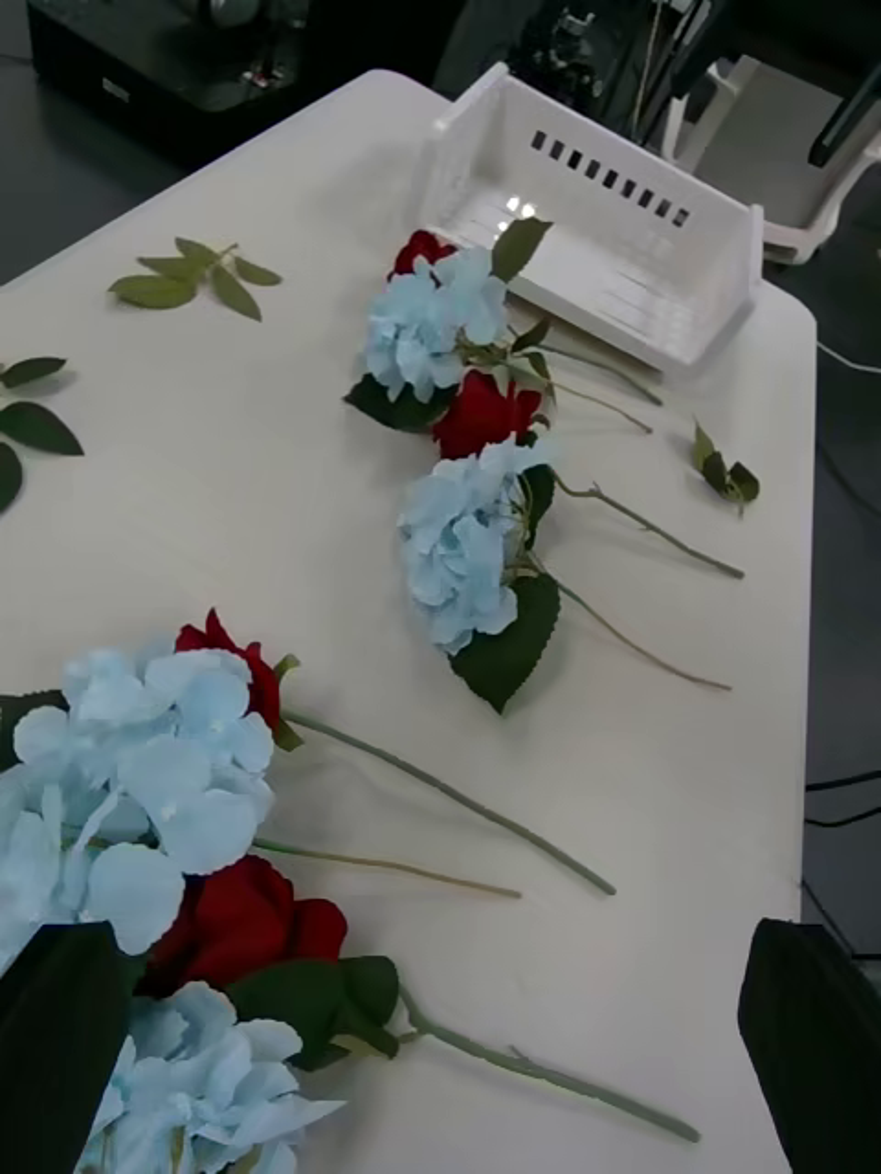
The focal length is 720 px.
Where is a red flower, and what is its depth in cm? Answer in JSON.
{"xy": [478, 413], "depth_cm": 55.9}
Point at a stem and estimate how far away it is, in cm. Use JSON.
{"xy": [298, 719], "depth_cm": 43.7}
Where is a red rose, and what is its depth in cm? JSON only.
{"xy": [265, 686], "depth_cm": 37.7}
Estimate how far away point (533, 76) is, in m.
1.088
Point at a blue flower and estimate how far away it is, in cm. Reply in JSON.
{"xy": [457, 536], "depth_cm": 47.1}
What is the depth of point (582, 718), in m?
0.508
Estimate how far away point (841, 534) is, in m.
2.146
